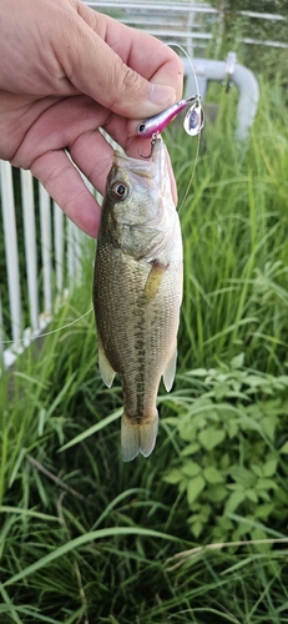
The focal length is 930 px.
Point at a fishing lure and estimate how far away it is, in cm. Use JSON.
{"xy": [171, 114], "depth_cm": 54.4}
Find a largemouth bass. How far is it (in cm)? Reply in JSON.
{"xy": [139, 292], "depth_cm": 55.7}
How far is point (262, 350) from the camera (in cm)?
82.2
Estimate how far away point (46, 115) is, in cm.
66.2
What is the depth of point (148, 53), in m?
0.63
